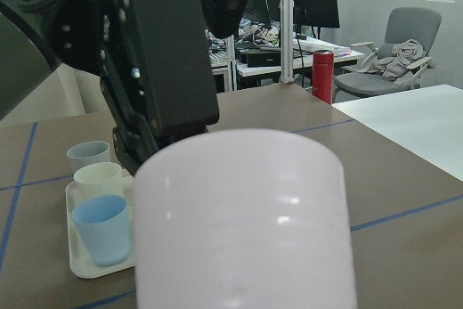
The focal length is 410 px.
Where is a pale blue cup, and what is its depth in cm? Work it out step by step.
Position in the image: (114, 235)
Edges: (94, 198), (120, 261)
Apparent size = √((120 − 94)² + (261 − 198)²) = 68 px
Actual size ≈ 10.0 cm
Depth = focal length × actual size ÷ apparent size = 410 × 10.0 ÷ 68 = 60.3 cm
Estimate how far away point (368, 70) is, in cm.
301.7
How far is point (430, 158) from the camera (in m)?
1.082
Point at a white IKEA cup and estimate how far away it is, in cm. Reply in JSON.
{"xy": [245, 278], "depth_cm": 12.4}
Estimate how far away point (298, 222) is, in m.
0.134
